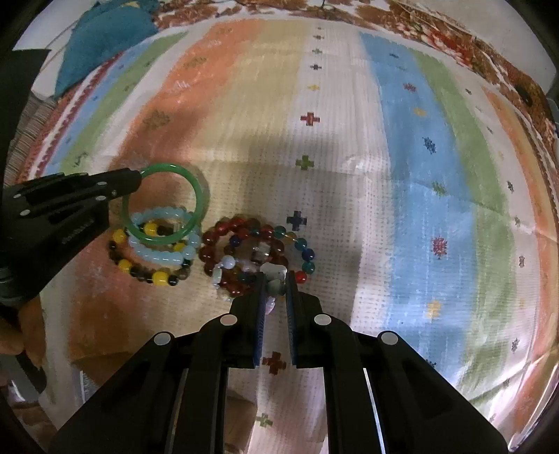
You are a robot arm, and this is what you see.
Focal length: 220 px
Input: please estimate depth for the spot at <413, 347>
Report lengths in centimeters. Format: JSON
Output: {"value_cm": 13.3}
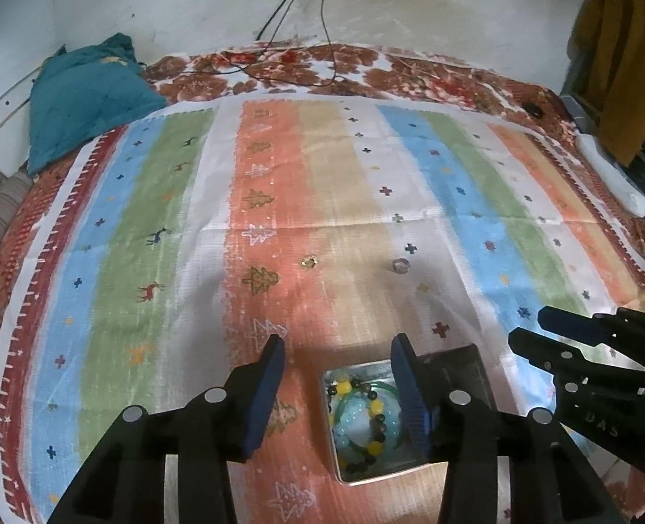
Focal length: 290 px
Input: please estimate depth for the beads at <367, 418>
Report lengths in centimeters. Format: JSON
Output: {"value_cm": 23.3}
